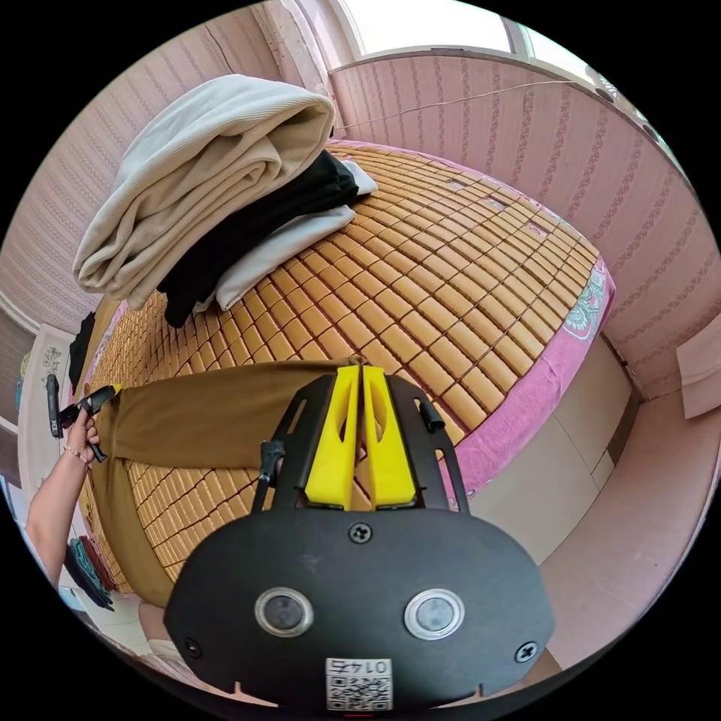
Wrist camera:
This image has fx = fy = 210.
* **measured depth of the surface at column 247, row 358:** 21.1 cm
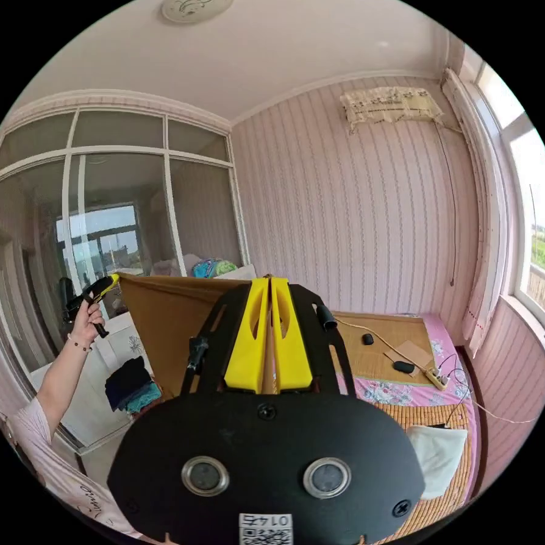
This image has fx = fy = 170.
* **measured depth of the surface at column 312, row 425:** 3.8 cm
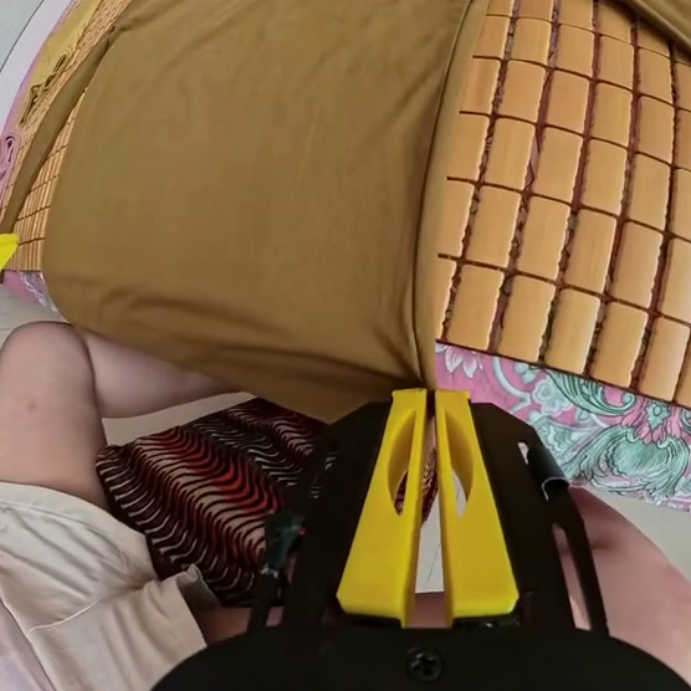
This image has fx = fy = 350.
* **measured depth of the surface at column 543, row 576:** 4.9 cm
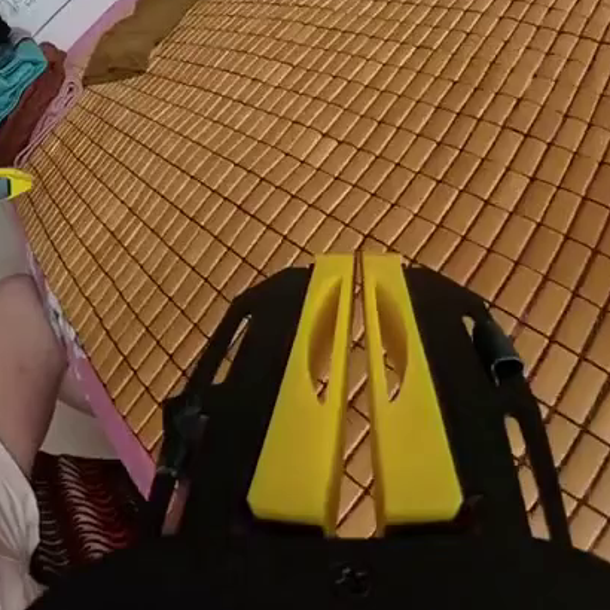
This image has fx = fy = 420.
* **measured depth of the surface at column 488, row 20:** 34.1 cm
